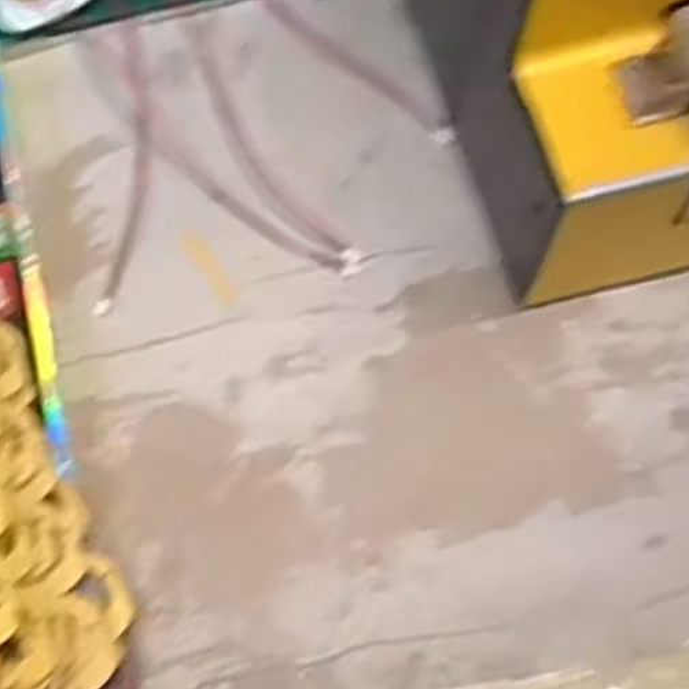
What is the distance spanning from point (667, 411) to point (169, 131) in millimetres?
233

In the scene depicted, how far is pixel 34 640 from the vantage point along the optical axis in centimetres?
34.7

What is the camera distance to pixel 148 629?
0.373 m

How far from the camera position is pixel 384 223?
17.83 inches

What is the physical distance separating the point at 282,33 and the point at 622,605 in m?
0.280

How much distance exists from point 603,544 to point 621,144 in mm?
138

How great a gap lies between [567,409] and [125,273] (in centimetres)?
18.5

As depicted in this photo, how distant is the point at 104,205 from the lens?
17.84 inches

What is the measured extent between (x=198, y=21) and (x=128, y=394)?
0.588ft

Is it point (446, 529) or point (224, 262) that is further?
point (224, 262)

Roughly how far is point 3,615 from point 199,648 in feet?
0.237

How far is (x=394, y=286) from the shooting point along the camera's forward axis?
1.443 feet

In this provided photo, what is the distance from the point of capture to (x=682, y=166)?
0.374m

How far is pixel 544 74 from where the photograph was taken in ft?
1.248

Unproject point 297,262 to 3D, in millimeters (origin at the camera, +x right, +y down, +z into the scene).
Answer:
(-21, -33, 445)

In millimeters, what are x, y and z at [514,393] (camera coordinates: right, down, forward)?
(63, 20, 421)

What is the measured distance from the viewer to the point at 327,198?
18.07 inches

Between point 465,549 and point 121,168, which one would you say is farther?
point 121,168

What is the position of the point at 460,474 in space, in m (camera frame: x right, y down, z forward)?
(0.043, 0.050, 0.406)

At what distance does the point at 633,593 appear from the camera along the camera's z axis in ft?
1.270

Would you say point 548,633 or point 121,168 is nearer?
point 548,633
